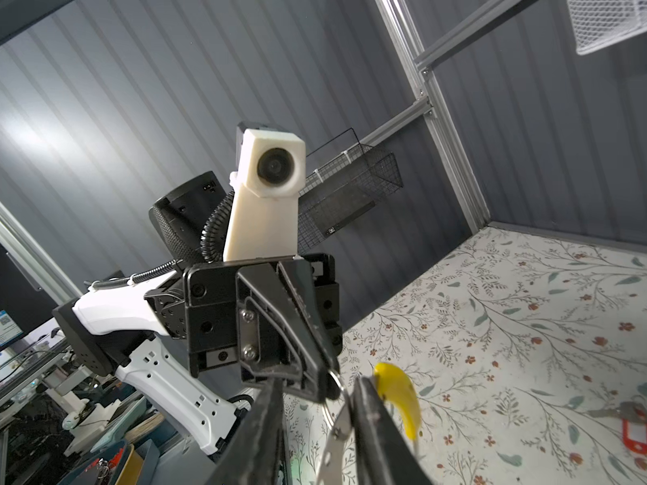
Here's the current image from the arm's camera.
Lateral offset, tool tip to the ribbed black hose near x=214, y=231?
Roughly 7.6cm left for the ribbed black hose near x=214, y=231.

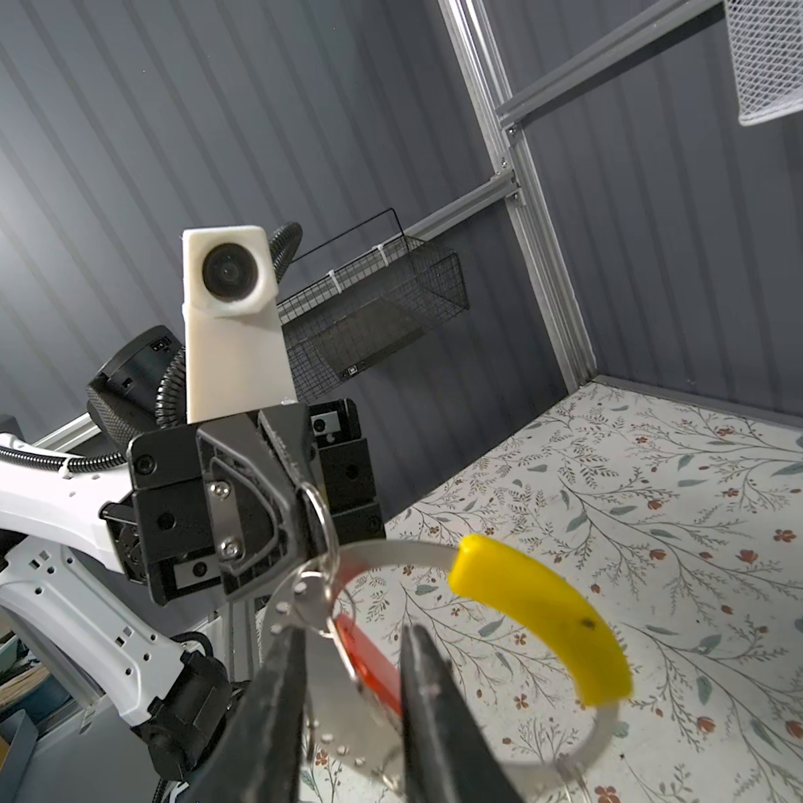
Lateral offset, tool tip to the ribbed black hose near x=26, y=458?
Roughly 25.5cm left for the ribbed black hose near x=26, y=458.

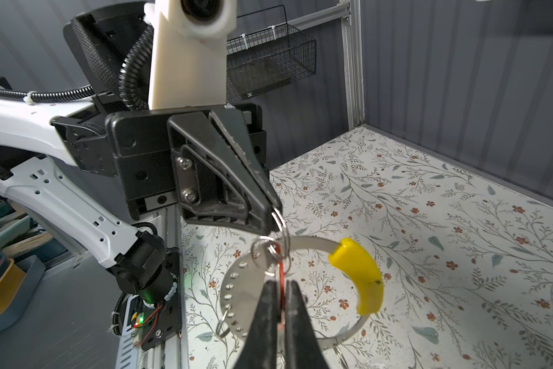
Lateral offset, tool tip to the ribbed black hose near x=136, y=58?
Roughly 9.4cm left for the ribbed black hose near x=136, y=58.

